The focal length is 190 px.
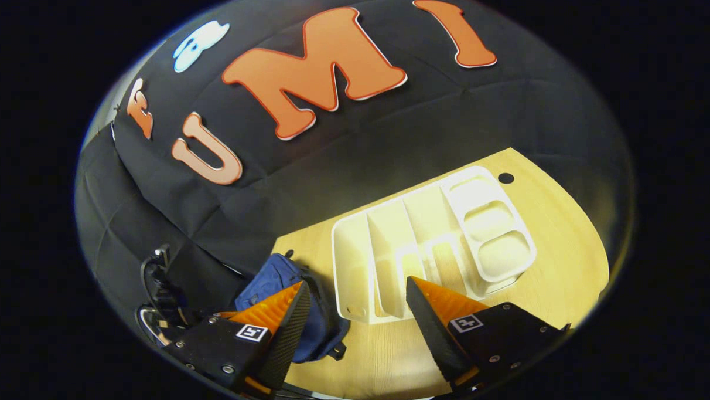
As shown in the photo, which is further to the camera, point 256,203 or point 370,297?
point 256,203

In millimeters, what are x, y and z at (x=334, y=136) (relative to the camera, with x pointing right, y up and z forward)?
(-50, 177, 435)

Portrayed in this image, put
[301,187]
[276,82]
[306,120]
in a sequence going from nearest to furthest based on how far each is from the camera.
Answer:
1. [276,82]
2. [306,120]
3. [301,187]

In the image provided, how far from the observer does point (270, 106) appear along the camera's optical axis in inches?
13.85

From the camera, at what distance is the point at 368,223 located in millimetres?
361

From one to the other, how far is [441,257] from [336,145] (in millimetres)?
409

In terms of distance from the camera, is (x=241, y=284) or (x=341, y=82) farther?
(x=241, y=284)

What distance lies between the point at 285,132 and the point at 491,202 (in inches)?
18.48

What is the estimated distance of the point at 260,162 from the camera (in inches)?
19.16

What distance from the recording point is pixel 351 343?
34.8cm

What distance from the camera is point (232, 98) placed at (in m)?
0.318

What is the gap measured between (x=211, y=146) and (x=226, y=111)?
0.143 metres

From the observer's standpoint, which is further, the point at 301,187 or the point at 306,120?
the point at 301,187

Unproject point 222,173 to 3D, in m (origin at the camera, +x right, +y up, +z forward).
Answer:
(-0.437, 0.104, 0.500)

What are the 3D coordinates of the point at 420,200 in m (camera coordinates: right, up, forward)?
(0.124, 0.000, 0.334)

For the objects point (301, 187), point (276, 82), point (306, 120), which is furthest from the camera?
point (301, 187)

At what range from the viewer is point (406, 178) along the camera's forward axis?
558mm

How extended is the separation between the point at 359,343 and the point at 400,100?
67.8cm

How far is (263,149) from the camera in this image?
453 millimetres

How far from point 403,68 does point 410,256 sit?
19.52 inches

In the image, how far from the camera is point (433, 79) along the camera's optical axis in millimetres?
304

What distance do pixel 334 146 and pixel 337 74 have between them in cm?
21.1

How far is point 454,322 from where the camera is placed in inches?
2.59
